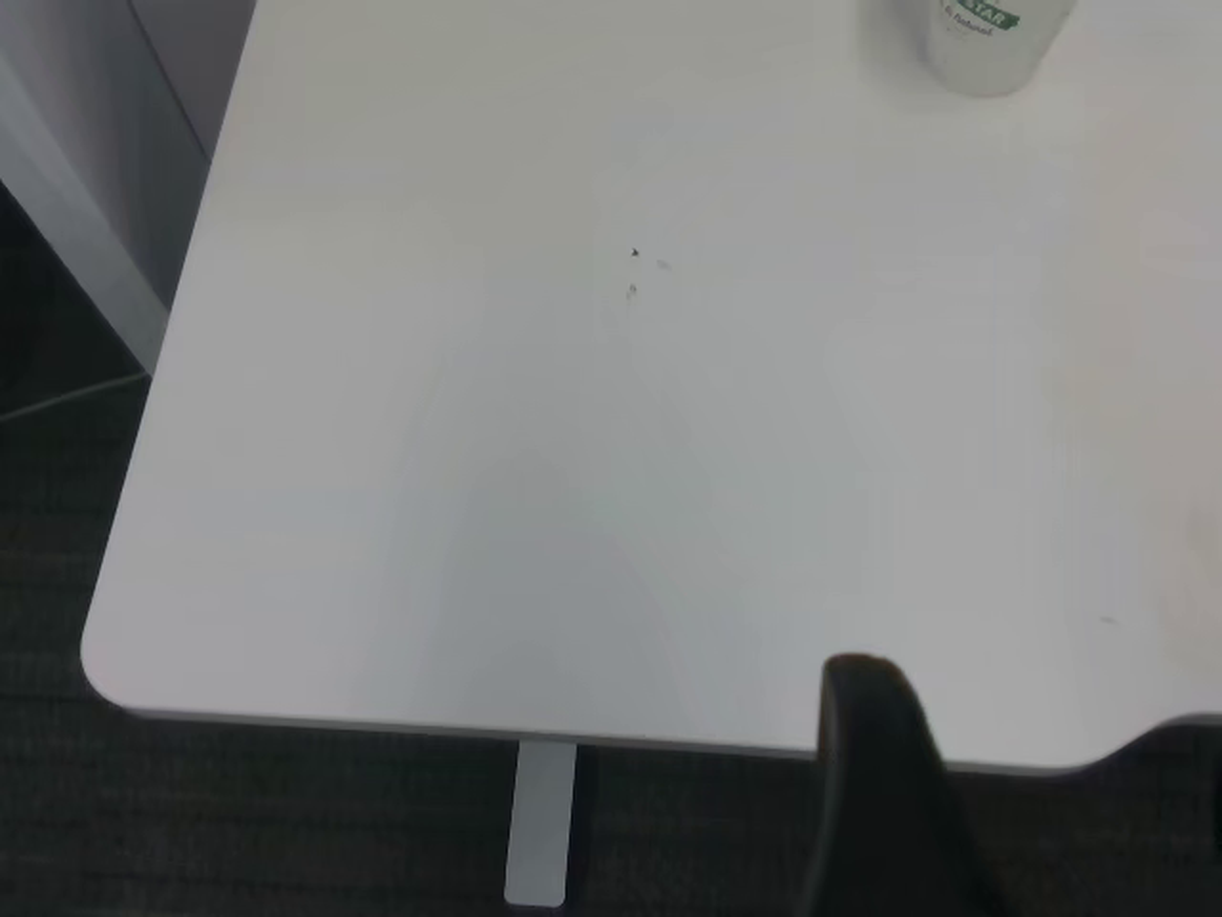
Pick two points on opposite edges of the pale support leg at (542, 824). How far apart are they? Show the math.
Physical span ≈ 6.5 cm
Edge pixels: (512, 822), (569, 826)
Apparent span = √((569 − 512)² + (826 − 822)²) = 57 px
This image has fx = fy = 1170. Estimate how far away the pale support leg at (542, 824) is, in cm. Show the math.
Distance from the camera = focal length × physical span / apparent span = 1170 × 6.5 / 57 = 133.4 cm
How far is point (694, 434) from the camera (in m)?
0.532
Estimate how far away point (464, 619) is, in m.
0.497
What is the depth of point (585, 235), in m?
0.582
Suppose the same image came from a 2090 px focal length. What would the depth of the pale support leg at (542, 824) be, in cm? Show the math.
Distance from the camera = focal length × physical span / apparent span = 2090 × 6.5 / 57 = 238.3 cm
